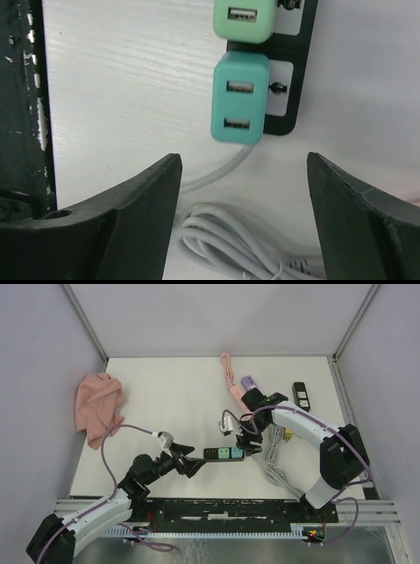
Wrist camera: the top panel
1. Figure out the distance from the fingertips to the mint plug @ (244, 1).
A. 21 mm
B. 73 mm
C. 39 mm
B.
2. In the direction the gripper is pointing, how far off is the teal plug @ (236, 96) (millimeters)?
14 mm
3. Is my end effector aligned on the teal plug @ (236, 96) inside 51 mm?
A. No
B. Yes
B.
